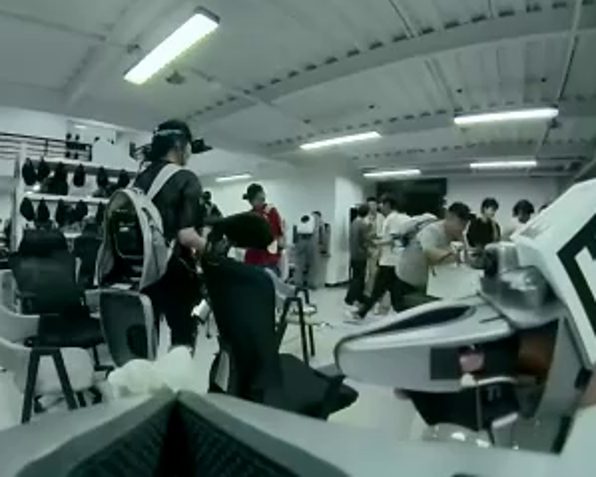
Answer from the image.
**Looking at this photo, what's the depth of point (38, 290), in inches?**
56.8 inches

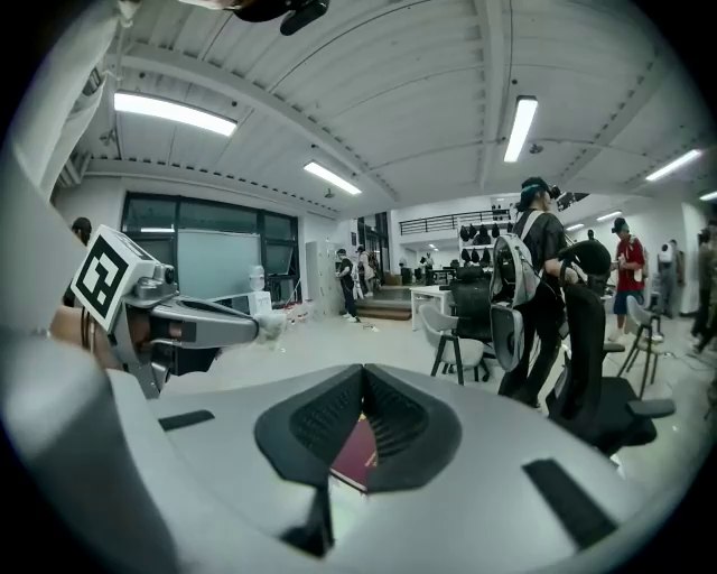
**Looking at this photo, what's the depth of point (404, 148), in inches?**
81.0 inches

